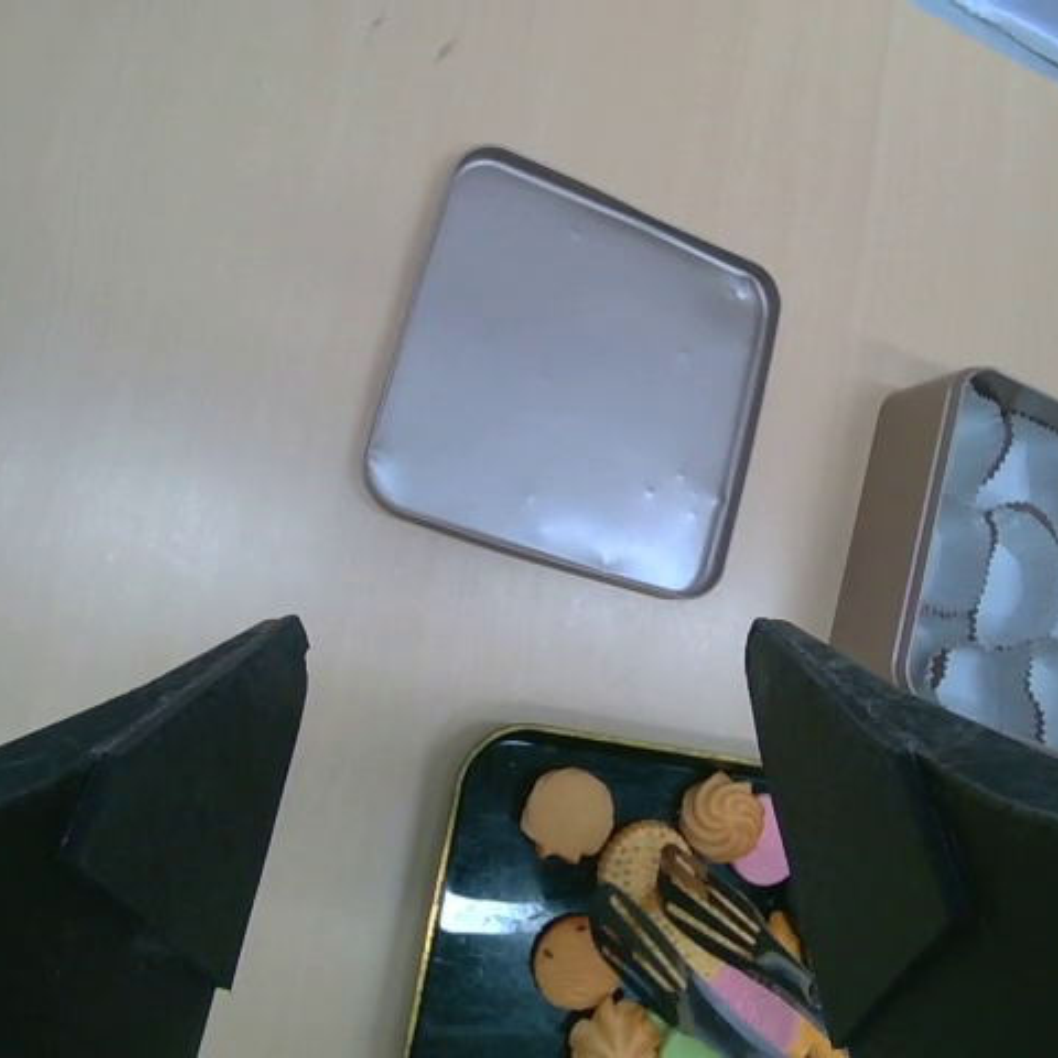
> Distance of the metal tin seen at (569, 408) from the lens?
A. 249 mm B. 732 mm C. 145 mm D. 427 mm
D
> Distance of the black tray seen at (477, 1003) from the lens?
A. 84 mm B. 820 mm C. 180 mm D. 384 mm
D
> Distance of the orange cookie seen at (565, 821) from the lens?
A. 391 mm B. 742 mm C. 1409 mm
A
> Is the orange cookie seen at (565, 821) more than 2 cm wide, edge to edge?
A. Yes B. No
A
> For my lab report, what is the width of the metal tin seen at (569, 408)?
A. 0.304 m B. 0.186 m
B
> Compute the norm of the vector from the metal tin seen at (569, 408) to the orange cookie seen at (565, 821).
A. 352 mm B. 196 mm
B
